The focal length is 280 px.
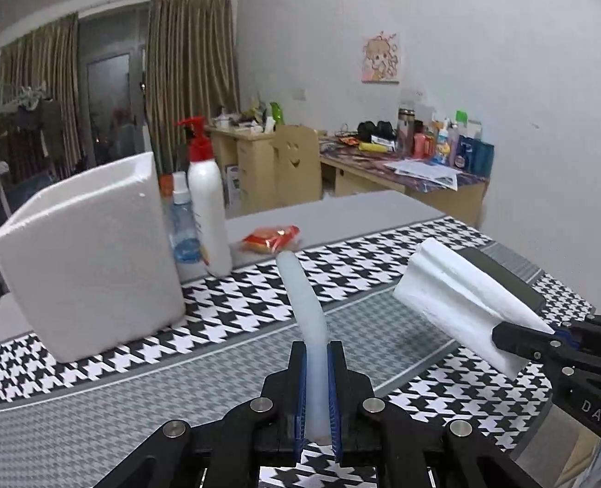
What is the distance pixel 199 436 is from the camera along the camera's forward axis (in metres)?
0.065

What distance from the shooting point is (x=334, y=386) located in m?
0.084

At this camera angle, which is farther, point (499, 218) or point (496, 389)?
point (499, 218)

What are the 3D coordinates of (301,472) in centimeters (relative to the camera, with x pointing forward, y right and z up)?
(14.8, -0.1, -15.5)

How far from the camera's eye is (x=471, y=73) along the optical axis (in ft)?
2.969

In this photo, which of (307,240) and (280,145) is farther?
(280,145)

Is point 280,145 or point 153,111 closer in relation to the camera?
point 280,145

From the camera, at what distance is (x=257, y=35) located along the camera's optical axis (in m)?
2.512

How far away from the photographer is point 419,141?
1.096 m

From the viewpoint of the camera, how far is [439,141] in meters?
1.077

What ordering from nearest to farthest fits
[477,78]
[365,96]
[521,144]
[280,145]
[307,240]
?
[307,240] → [521,144] → [477,78] → [280,145] → [365,96]

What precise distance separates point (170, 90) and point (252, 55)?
3.603ft

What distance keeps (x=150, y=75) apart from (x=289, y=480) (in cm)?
390.3

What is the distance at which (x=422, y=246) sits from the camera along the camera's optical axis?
19.4 cm

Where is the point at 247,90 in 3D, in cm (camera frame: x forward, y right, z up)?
(305.6, -65.0, 188.7)

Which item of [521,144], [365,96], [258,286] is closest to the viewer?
[258,286]

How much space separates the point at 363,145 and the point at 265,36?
2246 millimetres

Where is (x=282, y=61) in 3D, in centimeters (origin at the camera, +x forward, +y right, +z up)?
(223.0, -18.7, 170.3)

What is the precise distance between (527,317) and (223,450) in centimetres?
18.2

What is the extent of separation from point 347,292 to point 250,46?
346.1cm

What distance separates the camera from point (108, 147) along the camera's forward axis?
2.941 m

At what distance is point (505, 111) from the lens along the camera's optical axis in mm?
837

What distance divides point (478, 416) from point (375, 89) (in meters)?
1.666
